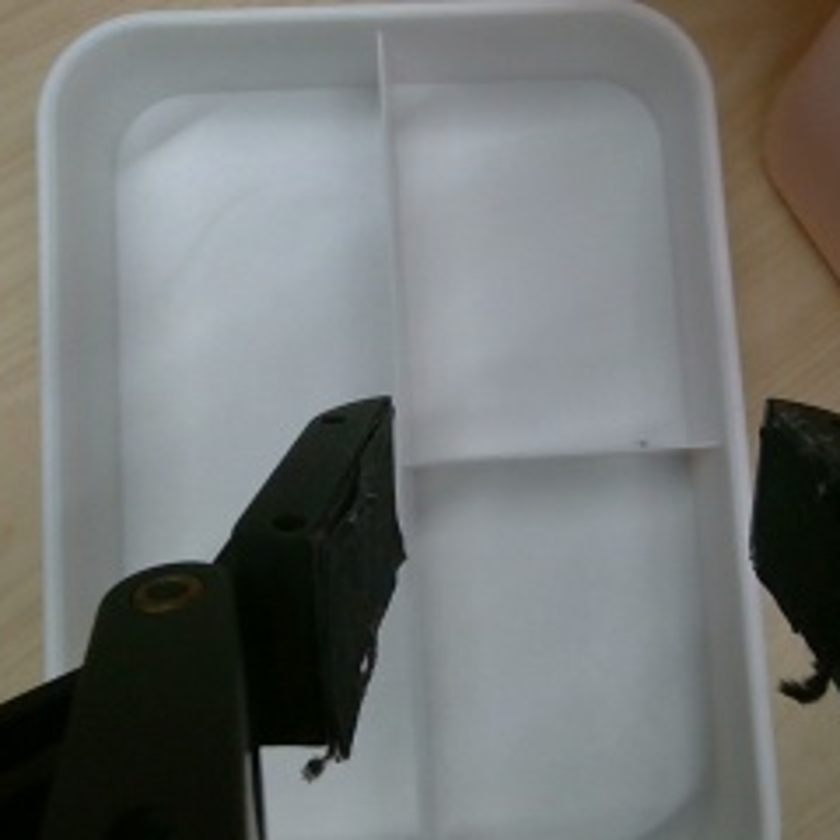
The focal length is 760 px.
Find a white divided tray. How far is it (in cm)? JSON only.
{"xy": [383, 201], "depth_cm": 20.2}
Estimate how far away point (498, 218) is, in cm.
20.4
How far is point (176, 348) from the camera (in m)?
0.197
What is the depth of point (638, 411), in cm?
20.2
